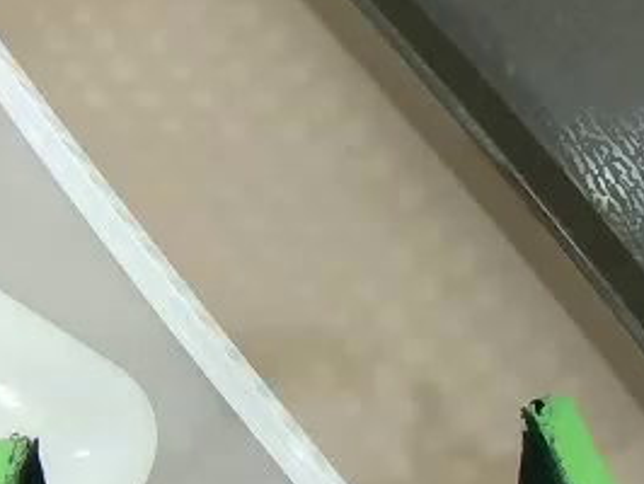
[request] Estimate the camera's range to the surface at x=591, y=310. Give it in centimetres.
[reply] 25 cm
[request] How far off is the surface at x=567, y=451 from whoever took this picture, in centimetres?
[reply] 12 cm
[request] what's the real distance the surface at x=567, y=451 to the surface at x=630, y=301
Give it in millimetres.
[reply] 122 mm
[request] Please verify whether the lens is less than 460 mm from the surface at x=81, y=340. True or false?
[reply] true
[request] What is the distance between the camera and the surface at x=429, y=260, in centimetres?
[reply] 25 cm
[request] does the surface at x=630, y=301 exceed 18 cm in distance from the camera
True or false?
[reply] true
